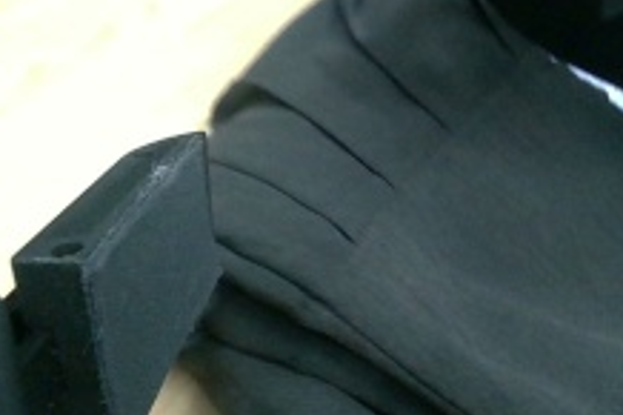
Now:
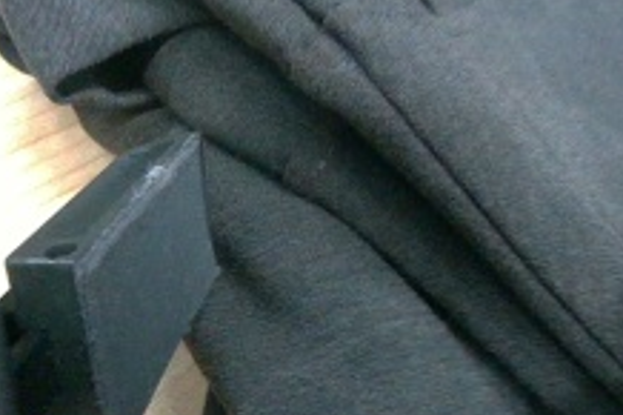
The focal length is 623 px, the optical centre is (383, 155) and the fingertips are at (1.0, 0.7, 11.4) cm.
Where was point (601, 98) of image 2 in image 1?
[459, 255]
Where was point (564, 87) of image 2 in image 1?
[435, 256]
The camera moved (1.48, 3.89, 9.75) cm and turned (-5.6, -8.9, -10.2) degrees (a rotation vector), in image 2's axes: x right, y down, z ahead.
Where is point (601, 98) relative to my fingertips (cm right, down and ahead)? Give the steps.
Same point in image 1: (459, 255)
Lens distortion: small
With the camera's turn undone = (459, 255) rotated by (5.6, 8.9, 10.2) degrees = (544, 216)
Shift in y = 216 - 98 = 118 px
Pixels from centre = 216 - 155 = 61 px
Depth = (focal length * move down - pixels from centre * move ahead) / shift = (623 * 3.89 - 61 * 9.75) / 118 = (2423.47 - 594.75) / 118 = 1828.72 / 118 = 15.5 cm
Right of the camera = (x - centre x) * depth / focal length = (601 - 383) * 15.5 / 623 = 5.4 cm
Down from the camera = (y - centre y) * depth / focal length = (98 - 155) * 15.5 / 623 = -1.4 cm
From the fingertips = (right, down, depth) - fingertips = (5.4, -1.4, 15.5) - (1.0, 0.7, 11.4) = (4.4, -2.1, 4.1) cm
Is that point where the fingertips would close? no
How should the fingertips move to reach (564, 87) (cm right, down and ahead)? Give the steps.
Same point in image 1: (435, 256)
Lens distortion: small
With the camera's turn undone = (435, 256) rotated by (5.6, 8.9, 10.2) degrees = (519, 212)
Shift in y = 212 - 87 = 125 px
Pixels from centre = 212 - 155 = 57 px
Depth = (focal length * move down - pixels from centre * move ahead) / shift = (623 * 3.89 - 57 * 9.75) / 125 = (2423.47 - 555.75) / 125 = 1867.72 / 125 = 14.9 cm
Right of the camera = (x - centre x) * depth / focal length = (564 - 383) * 14.9 / 623 = 4.3 cm
Down from the camera = (y - centre y) * depth / focal length = (87 - 155) * 14.9 / 623 = -1.6 cm
From the fingertips = (right, down, depth) - fingertips = (4.3, -1.6, 14.9) - (1.0, 0.7, 11.4) = (3.3, -2.3, 3.5) cm
Is that point where the fingertips would close? no
